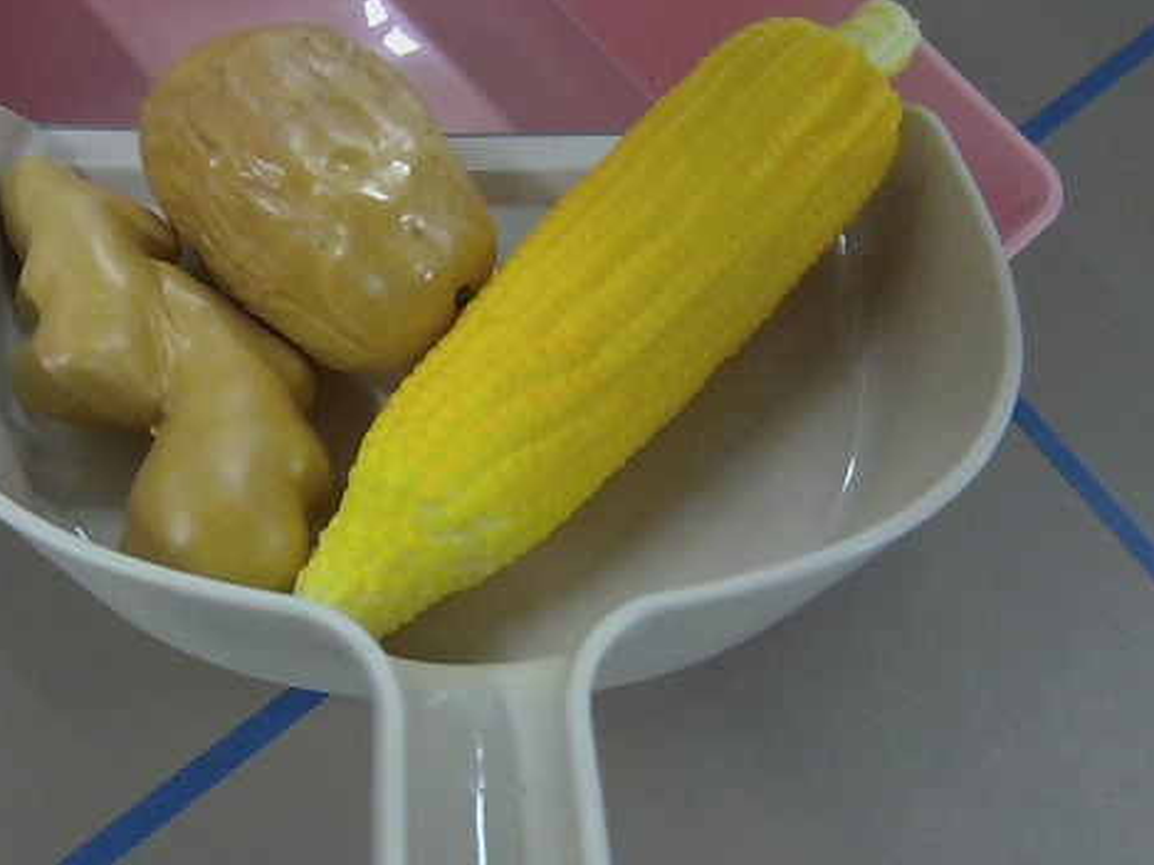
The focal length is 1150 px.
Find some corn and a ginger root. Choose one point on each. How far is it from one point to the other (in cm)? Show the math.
Corn: pixel (685, 238), depth ≈ 21.4 cm
Ginger root: pixel (137, 349), depth ≈ 21.4 cm
Gap across the image ≈ 10.4 cm
Depth gap = 21.4 − 21.4 = 0.0 cm
Distance = √(gap across the image² + depth gap²) = √(10.4² + 0.0²) = 10.4 cm
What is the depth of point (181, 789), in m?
0.347
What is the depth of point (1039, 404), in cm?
43.2
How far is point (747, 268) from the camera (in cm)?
21.8
